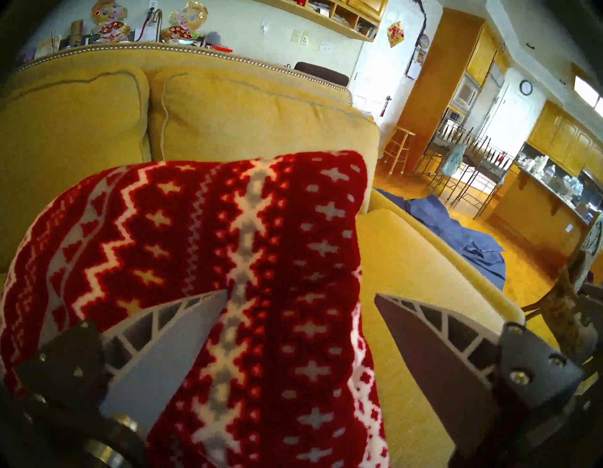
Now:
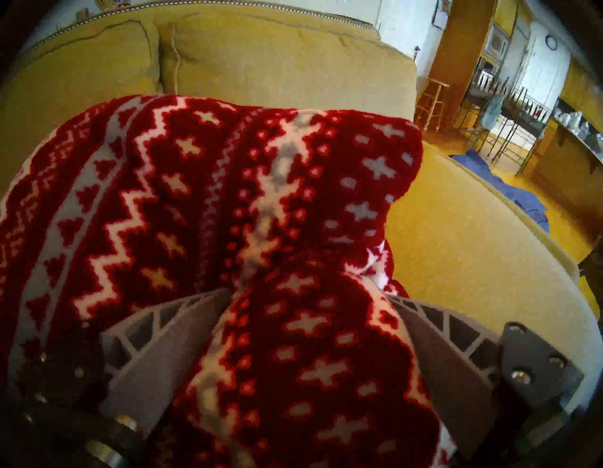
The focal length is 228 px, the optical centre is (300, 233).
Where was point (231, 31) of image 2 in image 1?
[216, 97]
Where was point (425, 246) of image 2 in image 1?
[367, 301]
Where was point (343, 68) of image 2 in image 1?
[312, 136]
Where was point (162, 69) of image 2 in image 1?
[149, 123]
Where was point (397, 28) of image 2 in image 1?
[371, 78]
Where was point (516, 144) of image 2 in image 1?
[476, 188]
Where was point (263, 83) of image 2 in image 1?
[241, 147]
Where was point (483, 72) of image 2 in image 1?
[449, 122]
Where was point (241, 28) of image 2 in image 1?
[225, 94]
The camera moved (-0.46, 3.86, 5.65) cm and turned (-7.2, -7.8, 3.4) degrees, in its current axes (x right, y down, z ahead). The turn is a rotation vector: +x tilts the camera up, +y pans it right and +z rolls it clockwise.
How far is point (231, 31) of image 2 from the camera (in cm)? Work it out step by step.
Same point in image 1: (216, 97)
Lens distortion: too large to triangulate
Depth by eye ≈ 32.3 cm
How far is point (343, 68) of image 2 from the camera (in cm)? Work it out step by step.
Same point in image 1: (312, 136)
Lens distortion: too large to triangulate
Depth by eye ≈ 42.3 cm
